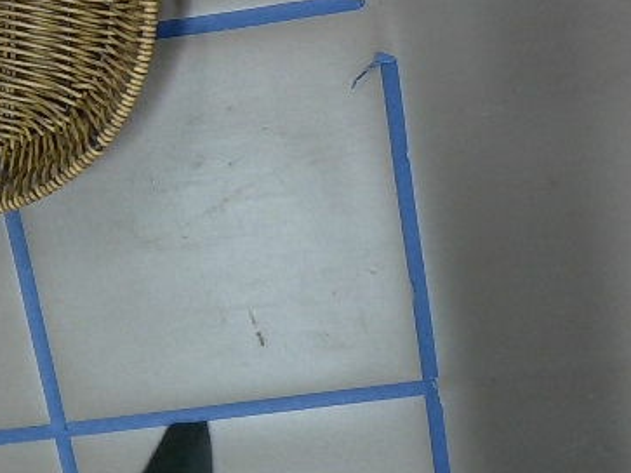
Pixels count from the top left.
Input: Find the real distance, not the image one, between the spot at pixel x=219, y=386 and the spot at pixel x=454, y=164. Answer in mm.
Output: 203 millimetres
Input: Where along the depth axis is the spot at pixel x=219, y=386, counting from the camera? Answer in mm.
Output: 520 millimetres
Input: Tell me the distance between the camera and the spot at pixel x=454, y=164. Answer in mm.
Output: 468 millimetres
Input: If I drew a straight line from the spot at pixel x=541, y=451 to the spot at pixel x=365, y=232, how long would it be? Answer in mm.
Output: 179 millimetres
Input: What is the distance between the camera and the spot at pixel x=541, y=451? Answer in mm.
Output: 507 millimetres
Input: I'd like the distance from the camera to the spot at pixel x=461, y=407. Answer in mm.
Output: 506 millimetres
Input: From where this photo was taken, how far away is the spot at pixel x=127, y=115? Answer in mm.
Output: 483 millimetres
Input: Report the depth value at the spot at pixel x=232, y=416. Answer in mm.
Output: 523 millimetres
